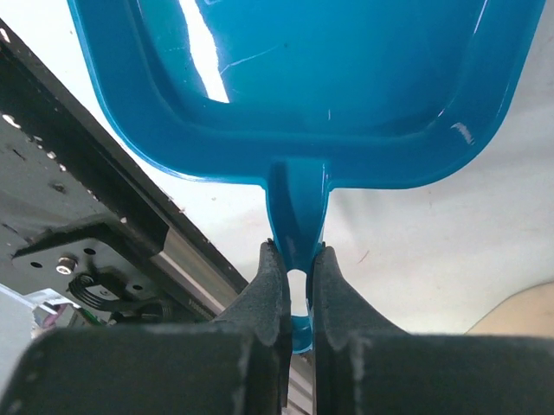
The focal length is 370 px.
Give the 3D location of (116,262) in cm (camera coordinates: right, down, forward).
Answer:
(-9.5, 3.3, 22.9)

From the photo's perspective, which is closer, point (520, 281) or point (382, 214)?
point (382, 214)

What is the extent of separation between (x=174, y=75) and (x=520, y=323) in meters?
0.246

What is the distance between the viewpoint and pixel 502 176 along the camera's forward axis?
16.7cm

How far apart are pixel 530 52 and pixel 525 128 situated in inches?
1.38

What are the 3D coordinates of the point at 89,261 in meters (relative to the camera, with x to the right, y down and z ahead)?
(-0.111, 0.032, 0.230)

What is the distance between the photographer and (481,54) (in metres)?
0.110

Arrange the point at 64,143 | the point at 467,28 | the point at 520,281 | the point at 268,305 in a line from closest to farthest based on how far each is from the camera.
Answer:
1. the point at 268,305
2. the point at 467,28
3. the point at 64,143
4. the point at 520,281

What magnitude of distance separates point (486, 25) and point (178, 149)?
104mm

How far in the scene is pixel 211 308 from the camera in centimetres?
27.3

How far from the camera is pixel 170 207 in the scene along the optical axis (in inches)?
8.52

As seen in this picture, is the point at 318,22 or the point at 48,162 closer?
the point at 318,22

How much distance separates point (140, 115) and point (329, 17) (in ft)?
0.220

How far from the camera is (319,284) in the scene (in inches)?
3.95

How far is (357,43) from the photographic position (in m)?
0.119

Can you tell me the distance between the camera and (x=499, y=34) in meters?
0.105

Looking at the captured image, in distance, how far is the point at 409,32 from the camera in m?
0.116

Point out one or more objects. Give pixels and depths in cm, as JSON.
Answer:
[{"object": "blue dustpan", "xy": [310, 78], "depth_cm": 12.6}, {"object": "grey metal frame rail", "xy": [68, 191], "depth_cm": 19.3}]
